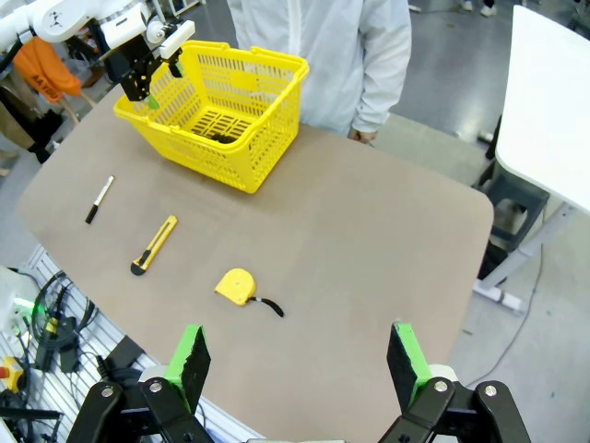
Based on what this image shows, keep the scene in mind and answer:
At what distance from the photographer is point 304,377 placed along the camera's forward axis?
50.5 centimetres

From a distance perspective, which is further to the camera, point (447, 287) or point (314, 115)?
point (314, 115)

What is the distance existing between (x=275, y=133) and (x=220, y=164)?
11.6 cm

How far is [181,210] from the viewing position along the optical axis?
683mm

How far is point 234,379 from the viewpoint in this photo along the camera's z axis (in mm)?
513

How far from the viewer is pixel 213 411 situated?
24.24 inches

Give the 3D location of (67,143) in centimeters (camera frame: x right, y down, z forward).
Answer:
(-72.3, -27.3, 87.0)

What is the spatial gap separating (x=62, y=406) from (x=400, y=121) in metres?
2.135

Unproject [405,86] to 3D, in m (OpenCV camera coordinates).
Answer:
(0.750, -0.983, 2.081)

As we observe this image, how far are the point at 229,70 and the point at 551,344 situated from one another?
5.719 feet

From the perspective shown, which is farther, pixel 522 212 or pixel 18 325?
pixel 522 212

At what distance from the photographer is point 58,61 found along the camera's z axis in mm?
1761

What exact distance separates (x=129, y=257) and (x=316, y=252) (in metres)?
0.389

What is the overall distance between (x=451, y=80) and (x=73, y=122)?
2929 mm

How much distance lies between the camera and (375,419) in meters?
0.458

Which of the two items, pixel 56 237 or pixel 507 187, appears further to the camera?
pixel 507 187

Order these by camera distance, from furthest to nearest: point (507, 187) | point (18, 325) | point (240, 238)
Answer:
1. point (507, 187)
2. point (18, 325)
3. point (240, 238)

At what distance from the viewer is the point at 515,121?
721mm

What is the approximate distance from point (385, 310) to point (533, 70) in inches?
37.65

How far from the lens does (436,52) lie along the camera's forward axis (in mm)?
2257

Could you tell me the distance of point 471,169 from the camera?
173.2cm

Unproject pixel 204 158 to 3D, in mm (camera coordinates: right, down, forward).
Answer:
(-173, -135, 609)

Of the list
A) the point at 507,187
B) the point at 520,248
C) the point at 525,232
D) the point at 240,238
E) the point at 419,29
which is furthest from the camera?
the point at 419,29
